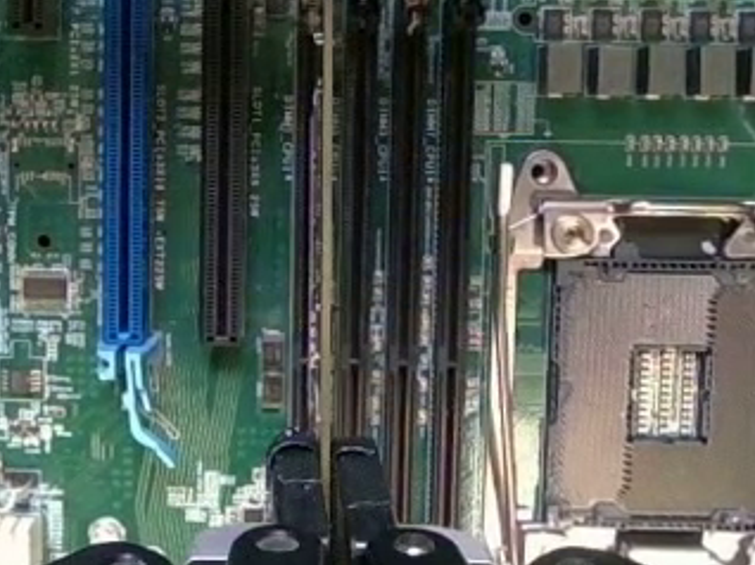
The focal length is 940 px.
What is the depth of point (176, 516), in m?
0.206
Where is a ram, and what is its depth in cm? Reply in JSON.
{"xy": [331, 229], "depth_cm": 19.7}
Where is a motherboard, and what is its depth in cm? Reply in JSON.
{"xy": [55, 207], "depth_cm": 20.3}
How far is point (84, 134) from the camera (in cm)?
20.2
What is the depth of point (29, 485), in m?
0.207
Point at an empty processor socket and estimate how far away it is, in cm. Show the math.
Pixel: (670, 381)
Endpoints: (666, 520), (678, 261)
Apparent size = sqrt((678 - 666)**2 + (520 - 261)**2) = 259 px
Actual size ~ 5.6 cm
Distance = focal length * actual size / apparent size = 940 * 5.6 / 259 = 20.3 cm
